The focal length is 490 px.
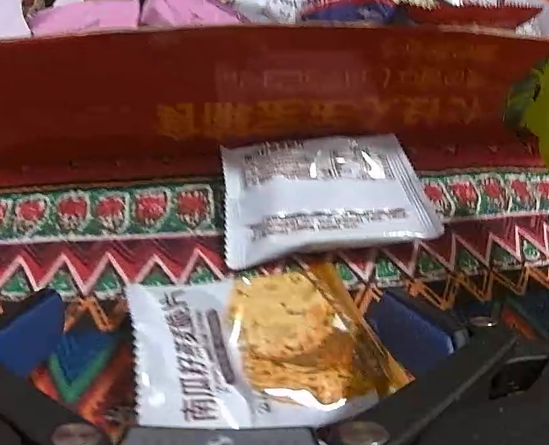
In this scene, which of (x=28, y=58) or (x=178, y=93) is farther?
(x=178, y=93)

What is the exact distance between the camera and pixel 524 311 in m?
0.181

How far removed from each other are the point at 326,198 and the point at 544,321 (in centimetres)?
10.6

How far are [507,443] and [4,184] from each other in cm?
21.9

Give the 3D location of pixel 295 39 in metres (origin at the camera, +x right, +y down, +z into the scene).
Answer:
(0.009, -0.069, 0.178)

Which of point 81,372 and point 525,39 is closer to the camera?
point 81,372

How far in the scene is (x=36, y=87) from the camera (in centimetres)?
17.7

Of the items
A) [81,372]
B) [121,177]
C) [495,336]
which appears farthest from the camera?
[121,177]

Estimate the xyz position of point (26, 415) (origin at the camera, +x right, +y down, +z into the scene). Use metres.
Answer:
(-0.035, 0.029, 0.062)

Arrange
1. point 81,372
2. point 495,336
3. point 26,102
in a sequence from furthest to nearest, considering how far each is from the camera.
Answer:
point 26,102 > point 81,372 > point 495,336

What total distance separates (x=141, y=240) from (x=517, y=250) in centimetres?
16.2

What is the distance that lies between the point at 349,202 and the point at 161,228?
0.251 ft

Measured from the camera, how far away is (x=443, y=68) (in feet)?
0.657

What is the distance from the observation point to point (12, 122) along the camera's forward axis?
190 millimetres

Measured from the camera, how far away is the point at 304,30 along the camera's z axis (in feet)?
0.576

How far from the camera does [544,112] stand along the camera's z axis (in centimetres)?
15.4

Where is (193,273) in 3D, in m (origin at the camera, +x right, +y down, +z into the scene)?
(-0.030, 0.020, 0.183)

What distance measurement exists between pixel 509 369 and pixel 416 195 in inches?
4.84

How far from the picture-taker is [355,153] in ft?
0.707

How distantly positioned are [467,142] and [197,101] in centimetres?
14.1

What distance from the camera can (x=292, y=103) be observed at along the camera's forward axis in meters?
0.205

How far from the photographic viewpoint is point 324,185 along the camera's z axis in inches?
7.97

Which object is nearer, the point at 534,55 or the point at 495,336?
the point at 495,336
